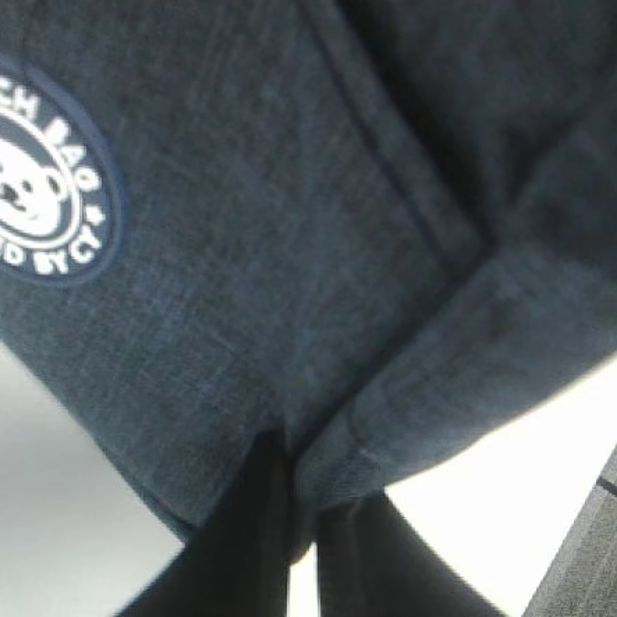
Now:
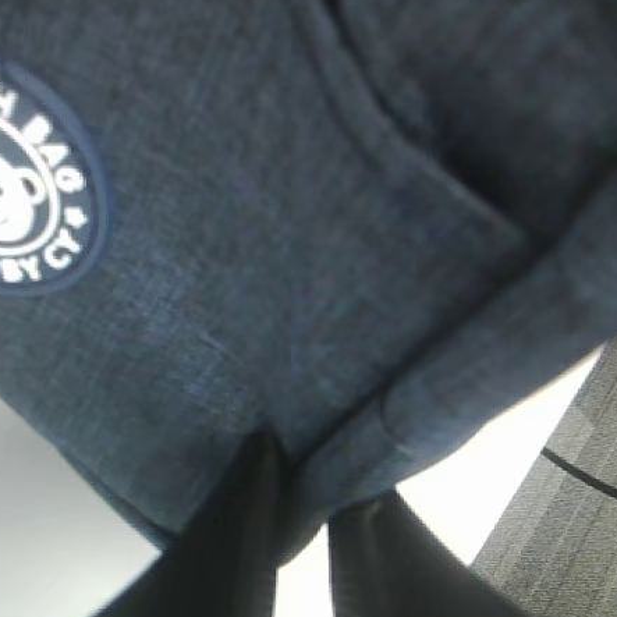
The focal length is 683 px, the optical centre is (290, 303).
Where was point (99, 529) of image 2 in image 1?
hidden
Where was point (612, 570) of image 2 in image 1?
out of view
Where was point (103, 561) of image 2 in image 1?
hidden
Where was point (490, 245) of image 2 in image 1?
moved
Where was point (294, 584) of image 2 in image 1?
out of view
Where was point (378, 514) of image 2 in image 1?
on the gripper
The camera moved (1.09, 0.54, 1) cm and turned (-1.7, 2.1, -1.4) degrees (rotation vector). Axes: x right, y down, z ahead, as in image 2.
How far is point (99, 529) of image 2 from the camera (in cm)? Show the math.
Same point in image 1: hidden, so can't triangulate
Depth by eye ~ 16.8 cm
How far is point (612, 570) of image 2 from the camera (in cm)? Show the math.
Same point in image 1: out of view, so can't triangulate
Depth by eye ~ 116.7 cm
